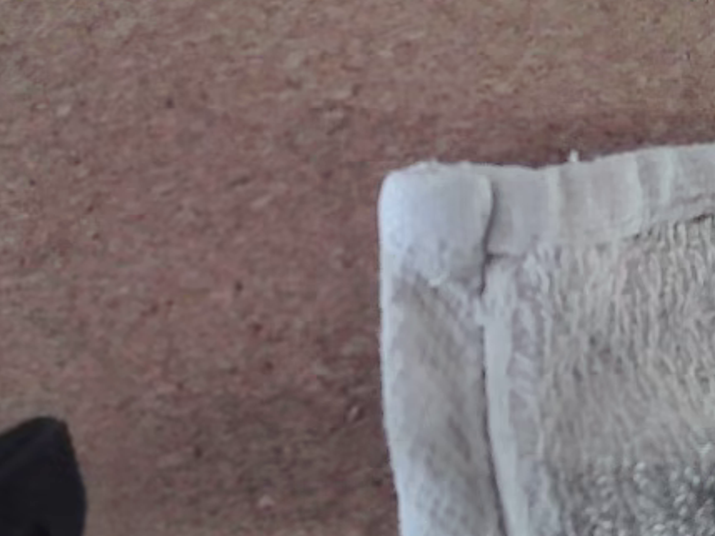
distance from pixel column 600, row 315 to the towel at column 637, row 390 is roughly 1.1 centimeters
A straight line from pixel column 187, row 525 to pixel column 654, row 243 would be 7.1 centimeters long.
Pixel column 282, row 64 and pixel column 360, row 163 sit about 1.7 centimeters from each other.
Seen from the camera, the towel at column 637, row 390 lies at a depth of 11.4 centimeters.
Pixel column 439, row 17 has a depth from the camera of 11.9 centimeters.
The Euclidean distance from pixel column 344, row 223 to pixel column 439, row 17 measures 3.1 centimeters.
